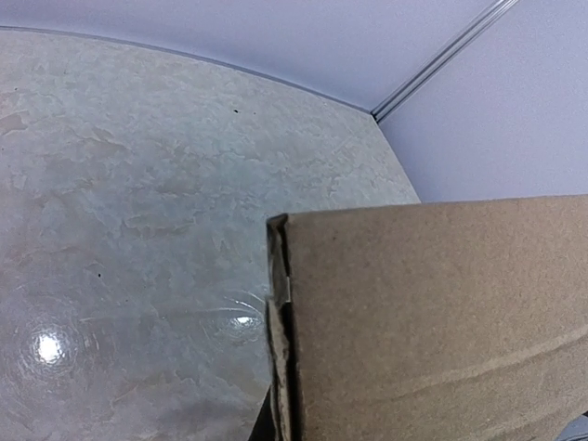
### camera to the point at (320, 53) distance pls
Roughly 0.627 meters.

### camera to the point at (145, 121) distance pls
Roughly 0.367 meters.

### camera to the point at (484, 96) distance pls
Roughly 0.666 meters.

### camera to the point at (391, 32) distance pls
Roughly 0.618 meters.

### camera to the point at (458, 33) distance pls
Roughly 0.668 meters.

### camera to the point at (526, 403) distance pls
Roughly 0.047 meters.

